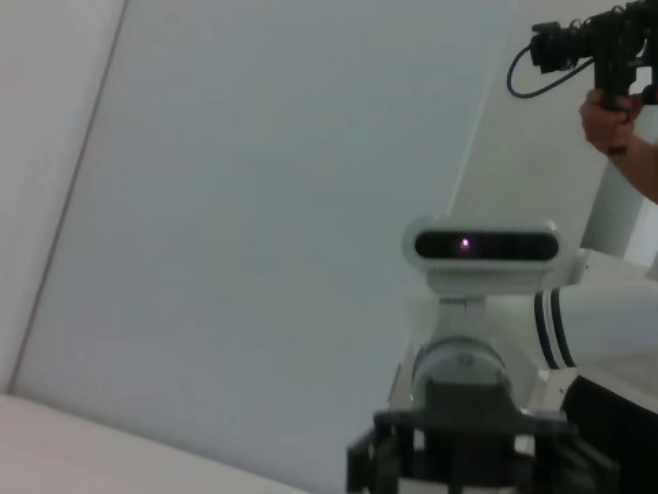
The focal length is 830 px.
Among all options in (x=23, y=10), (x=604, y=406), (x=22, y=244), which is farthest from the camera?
(x=604, y=406)

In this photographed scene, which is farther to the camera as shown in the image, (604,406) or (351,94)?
(604,406)

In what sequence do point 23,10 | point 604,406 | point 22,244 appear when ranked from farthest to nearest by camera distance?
point 604,406 > point 22,244 > point 23,10

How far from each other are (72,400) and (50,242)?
17.3 centimetres

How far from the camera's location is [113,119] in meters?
0.882

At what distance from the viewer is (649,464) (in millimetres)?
976

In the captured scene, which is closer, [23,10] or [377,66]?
[23,10]

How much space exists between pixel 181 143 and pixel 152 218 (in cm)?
8.6

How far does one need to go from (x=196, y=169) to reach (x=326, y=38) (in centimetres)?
19.4

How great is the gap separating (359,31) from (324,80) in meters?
0.062

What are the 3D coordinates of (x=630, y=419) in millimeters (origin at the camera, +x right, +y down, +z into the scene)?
(367, 211, 1006)

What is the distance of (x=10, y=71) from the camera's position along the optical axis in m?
0.716

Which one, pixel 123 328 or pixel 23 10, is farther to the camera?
pixel 123 328

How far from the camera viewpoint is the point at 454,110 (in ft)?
2.820

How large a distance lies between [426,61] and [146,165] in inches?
12.36

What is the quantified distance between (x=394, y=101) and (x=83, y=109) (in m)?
0.320

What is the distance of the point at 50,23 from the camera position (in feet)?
2.460

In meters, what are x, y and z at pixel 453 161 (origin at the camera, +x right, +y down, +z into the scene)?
(0.130, -0.090, 0.863)

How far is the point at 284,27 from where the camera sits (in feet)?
2.835

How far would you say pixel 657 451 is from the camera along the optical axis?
969mm

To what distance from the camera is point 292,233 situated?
34.72 inches

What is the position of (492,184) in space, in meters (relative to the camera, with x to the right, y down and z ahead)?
(0.380, -0.145, 1.908)

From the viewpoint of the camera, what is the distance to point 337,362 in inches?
34.87
